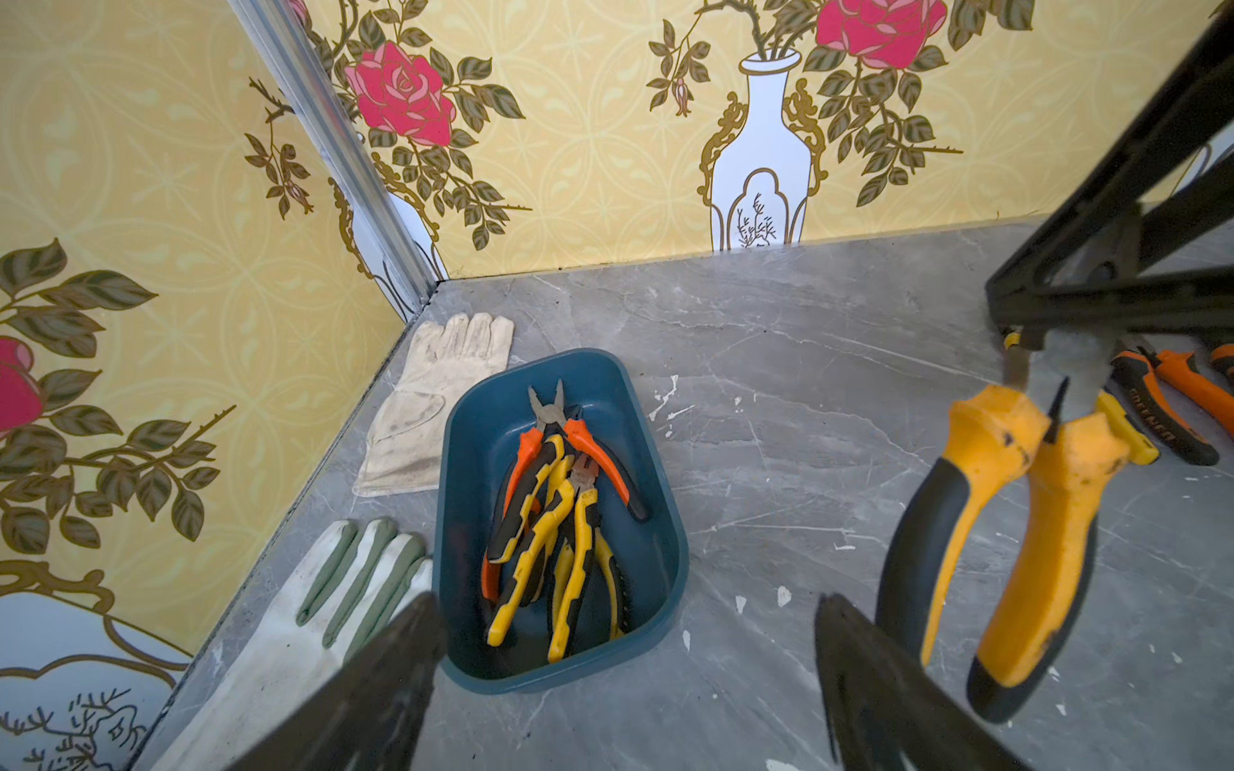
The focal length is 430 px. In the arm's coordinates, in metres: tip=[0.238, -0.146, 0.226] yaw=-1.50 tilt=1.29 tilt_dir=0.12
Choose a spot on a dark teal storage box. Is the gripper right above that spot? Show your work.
Dark teal storage box: pixel (468, 428)
Going straight down, the gripper lands at: (678, 766)
Error right in the image ≈ -0.173 m
Error up in the image ≈ 0.225 m
Image right, in the arm's axes = (cos(yaw), sin(yaw)) = (cos(-1.50), sin(-1.50)) = (0.071, -0.997)
Image up, in the arm's axes = (-sin(yaw), cos(yaw)) = (0.997, 0.071)
Move = error right × image right + error up × image up = -0.173 × (0.071, -0.997) + 0.225 × (0.997, 0.071) = (0.212, 0.188) m
Goal = tip + move = (0.238, -0.146) + (0.212, 0.188) = (0.450, 0.042) m
Distance to move = √(0.212² + 0.188²) = 0.283 m
Lined up (within 0.02 m)? 0.283 ≥ 0.02, so no
